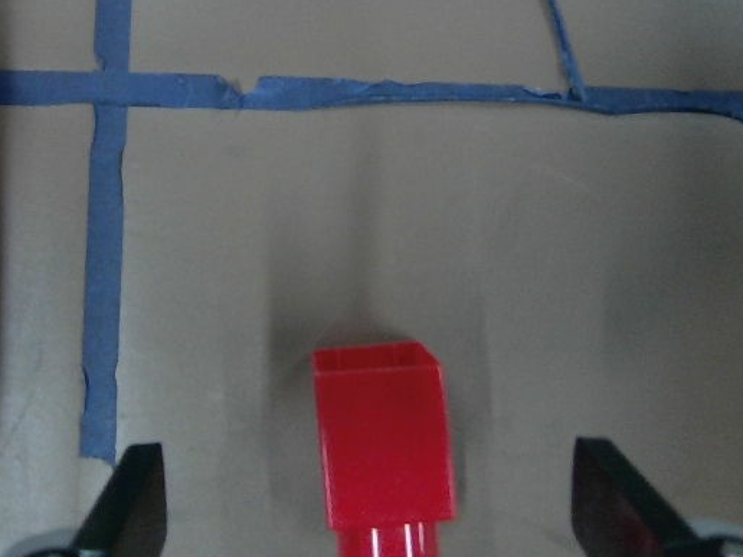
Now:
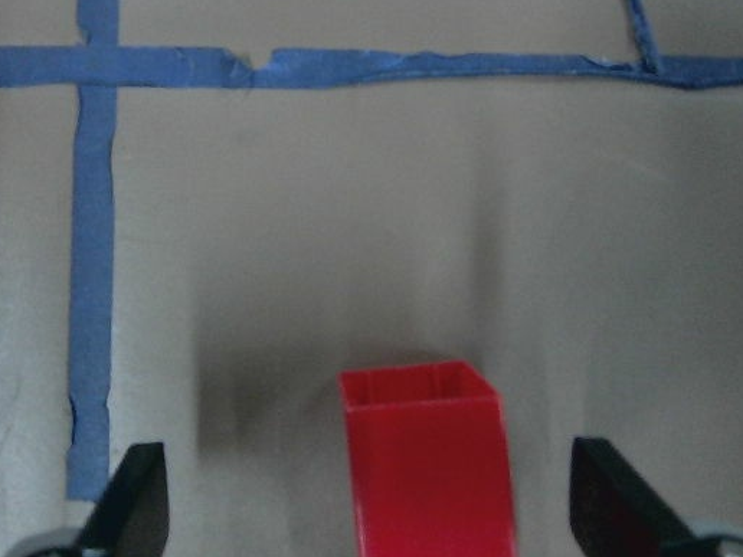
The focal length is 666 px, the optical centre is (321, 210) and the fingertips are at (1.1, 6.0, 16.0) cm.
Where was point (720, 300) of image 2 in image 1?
[635, 293]
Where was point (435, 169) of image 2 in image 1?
[395, 179]
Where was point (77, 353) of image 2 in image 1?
[90, 331]
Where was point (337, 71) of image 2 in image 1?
[313, 96]
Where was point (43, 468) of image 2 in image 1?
[60, 430]
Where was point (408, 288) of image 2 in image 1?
[372, 280]
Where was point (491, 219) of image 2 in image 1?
[442, 222]
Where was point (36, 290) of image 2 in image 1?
[56, 277]
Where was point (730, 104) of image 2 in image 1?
[644, 128]
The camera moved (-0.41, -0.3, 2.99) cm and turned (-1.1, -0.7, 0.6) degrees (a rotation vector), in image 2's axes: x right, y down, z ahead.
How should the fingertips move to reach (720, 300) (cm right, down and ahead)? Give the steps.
Match in image 1: (635, 293)
Lens distortion: small
With the camera's turn undone = (635, 293) rotated by (1.1, 0.7, -0.6) degrees = (645, 277)
Disparity in x = 645 - 720 = -75 px
Pixels from centre = 645 - 321 = 324 px
Depth = (focal length * move right - pixels from centre * move ahead) / disparity = (666 * (-0.41) - 324 * 2.99) / (-75) = (-273.06 - 968.76) / (-75) = -1241.82 / (-75) = 16.6 cm
Right of the camera = (x - centre x) * depth / focal length = (720 - 321) * 16.6 / 666 = 9.9 cm
Down from the camera = (y - centre y) * depth / focal length = (300 - 210) * 16.6 / 666 = 2.2 cm
From the fingertips = (right, down, depth) - fingertips = (9.9, 2.2, 16.6) - (1.1, 6.0, 16.0) = (8.8, -3.8, 0.6) cm
Between the fingers? no
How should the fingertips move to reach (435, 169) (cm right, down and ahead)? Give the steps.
Match in image 1: (395, 179)
Lens distortion: small
With the camera's turn undone = (395, 179) rotated by (1.1, 0.7, -0.6) degrees = (403, 165)
Disparity in x = 403 - 435 = -32 px
Pixels from centre = 403 - 321 = 82 px
Depth = (focal length * move right - pixels from centre * move ahead) / disparity = (666 * (-0.41) - 82 * 2.99) / (-32) = (-273.06 - 245.18) / (-32) = -518.24 / (-32) = 16.2 cm
Right of the camera = (x - centre x) * depth / focal length = (435 - 321) * 16.2 / 666 = 2.8 cm
Down from the camera = (y - centre y) * depth / focal length = (169 - 210) * 16.2 / 666 = -1.0 cm
From the fingertips = (right, down, depth) - fingertips = (2.8, -1.0, 16.2) - (1.1, 6.0, 16.0) = (1.7, -7.0, 0.2) cm
Between the fingers? no
